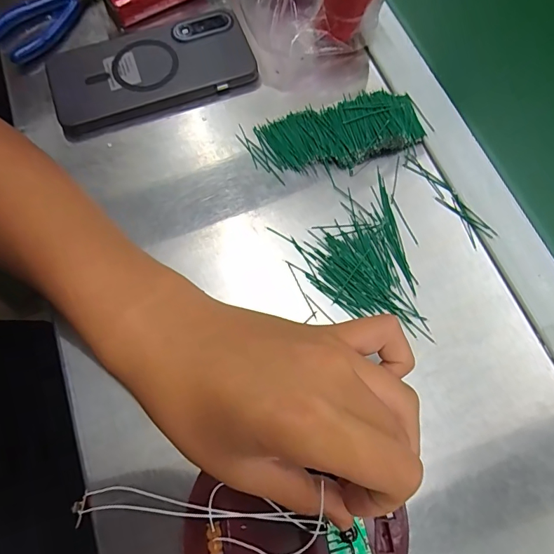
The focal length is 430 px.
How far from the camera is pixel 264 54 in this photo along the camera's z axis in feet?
1.154

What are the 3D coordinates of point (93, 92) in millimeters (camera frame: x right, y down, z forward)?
(-148, -149, 358)

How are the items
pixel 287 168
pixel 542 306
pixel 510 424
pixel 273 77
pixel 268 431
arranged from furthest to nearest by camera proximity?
pixel 273 77 → pixel 287 168 → pixel 542 306 → pixel 510 424 → pixel 268 431

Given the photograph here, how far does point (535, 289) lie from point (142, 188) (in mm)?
294

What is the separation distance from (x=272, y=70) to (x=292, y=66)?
0.062 ft

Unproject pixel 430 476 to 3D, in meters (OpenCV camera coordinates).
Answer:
(0.092, 0.119, 0.245)

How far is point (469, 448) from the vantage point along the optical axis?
0.821 feet

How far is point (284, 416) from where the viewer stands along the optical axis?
0.161m

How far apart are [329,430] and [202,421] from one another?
5.5 centimetres

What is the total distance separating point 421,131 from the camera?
332mm

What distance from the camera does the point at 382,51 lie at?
37.3 cm

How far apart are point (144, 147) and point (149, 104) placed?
38mm

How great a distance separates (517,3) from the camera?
0.487 m

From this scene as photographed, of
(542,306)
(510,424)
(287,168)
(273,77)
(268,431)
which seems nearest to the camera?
(268,431)

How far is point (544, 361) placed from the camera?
26.5cm

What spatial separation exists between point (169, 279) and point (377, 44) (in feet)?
0.959

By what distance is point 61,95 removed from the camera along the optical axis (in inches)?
14.11

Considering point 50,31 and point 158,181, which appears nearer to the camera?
point 158,181

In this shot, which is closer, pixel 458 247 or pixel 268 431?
pixel 268 431

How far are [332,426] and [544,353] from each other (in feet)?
0.619

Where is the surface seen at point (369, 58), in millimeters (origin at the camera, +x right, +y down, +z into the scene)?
(84, -197, 382)

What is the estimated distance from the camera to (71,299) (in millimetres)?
213
